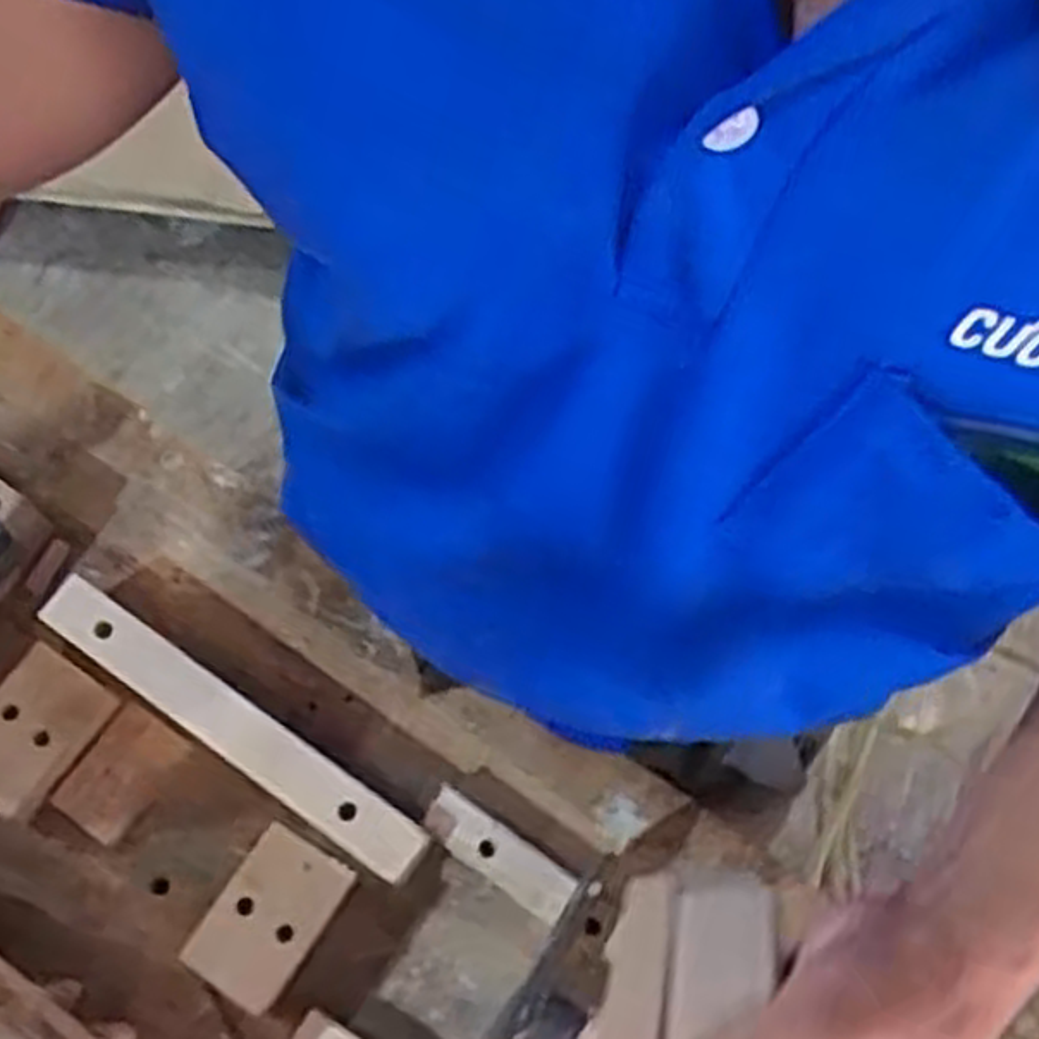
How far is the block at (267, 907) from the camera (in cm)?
61.2
